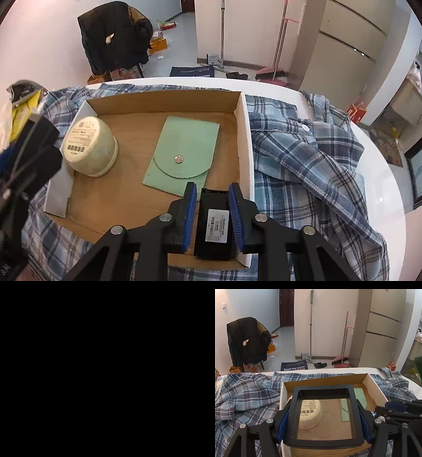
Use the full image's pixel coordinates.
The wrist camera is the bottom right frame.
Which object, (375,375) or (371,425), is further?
(375,375)

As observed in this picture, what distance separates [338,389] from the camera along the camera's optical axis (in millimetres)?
114

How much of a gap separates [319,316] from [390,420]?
5.064 ft

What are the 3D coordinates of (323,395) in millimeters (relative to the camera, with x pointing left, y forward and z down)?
(-6, 119, 27)

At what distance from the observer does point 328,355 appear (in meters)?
1.75

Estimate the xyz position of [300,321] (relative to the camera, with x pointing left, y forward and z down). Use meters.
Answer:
(0.279, 1.389, -0.787)

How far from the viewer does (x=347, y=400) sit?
0.11 meters

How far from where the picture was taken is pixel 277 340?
2.56m

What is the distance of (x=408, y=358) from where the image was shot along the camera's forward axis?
1.38m

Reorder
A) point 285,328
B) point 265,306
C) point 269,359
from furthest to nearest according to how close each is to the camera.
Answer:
point 285,328
point 265,306
point 269,359

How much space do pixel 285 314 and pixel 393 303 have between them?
3.90 m

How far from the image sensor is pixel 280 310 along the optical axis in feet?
11.09

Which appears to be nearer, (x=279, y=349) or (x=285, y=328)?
(x=279, y=349)

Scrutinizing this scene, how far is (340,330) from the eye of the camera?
147.4cm

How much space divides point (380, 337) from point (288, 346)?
1945 millimetres

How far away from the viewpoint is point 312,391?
0.12m

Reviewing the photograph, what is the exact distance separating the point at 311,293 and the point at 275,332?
8.397 feet

